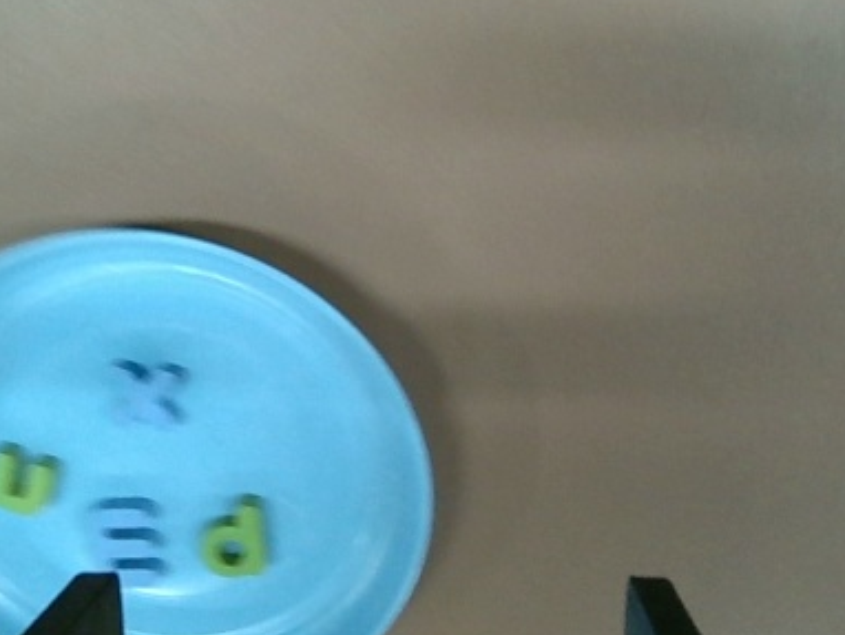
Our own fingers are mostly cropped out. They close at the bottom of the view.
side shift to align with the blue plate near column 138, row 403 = Left by 10 cm.
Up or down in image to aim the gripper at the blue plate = Up.
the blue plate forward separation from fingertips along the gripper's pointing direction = 15 cm.
